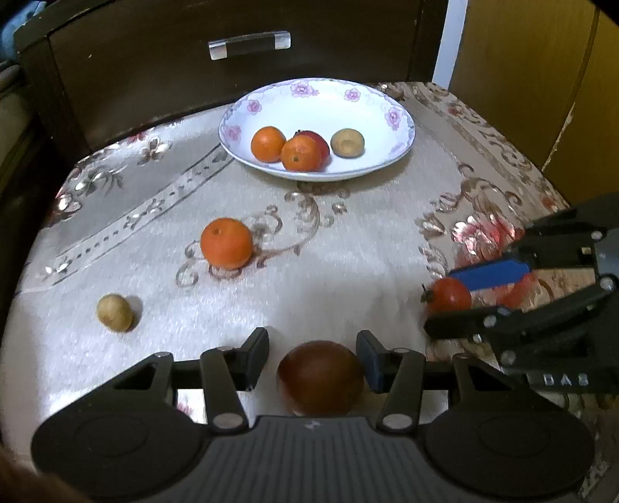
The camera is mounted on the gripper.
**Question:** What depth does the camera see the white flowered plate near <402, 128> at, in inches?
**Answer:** 9.4 inches

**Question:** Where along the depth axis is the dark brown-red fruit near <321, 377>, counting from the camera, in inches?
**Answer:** 4.5 inches

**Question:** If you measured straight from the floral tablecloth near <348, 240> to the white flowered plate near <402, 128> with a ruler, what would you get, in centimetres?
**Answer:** 13.1 centimetres

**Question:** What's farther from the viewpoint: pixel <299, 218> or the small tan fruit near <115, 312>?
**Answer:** pixel <299, 218>

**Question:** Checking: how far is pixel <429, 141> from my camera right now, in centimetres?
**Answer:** 27.4 centimetres

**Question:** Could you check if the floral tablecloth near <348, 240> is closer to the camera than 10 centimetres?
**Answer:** no

